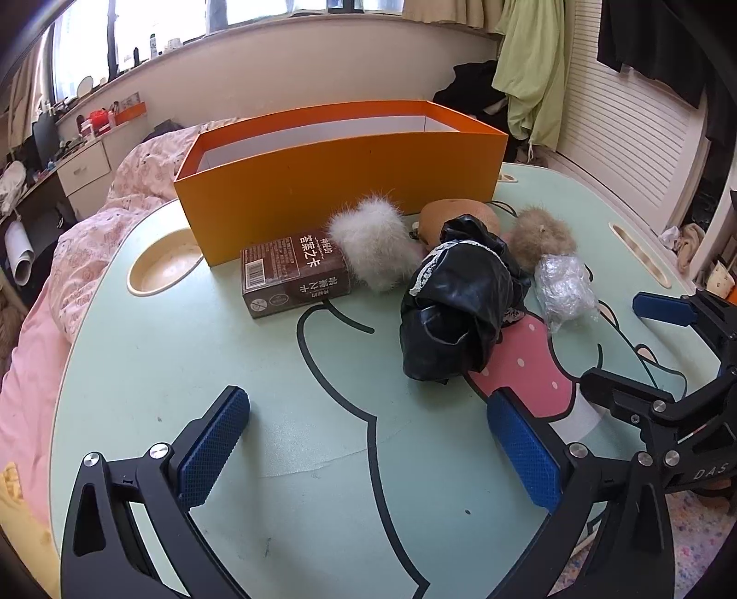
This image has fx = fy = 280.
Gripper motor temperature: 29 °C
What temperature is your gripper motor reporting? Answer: My gripper motor is reporting 29 °C.
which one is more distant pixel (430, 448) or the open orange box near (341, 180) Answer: the open orange box near (341, 180)
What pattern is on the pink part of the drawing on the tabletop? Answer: It has small, pale dots scattered over it.
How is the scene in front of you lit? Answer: By daylight from the windows.
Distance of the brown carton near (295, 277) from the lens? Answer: 13.4 centimeters
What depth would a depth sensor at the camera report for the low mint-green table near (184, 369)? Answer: 12.1 centimeters
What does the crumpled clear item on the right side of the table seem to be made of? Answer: It seems to be made of thin, clear plastic.
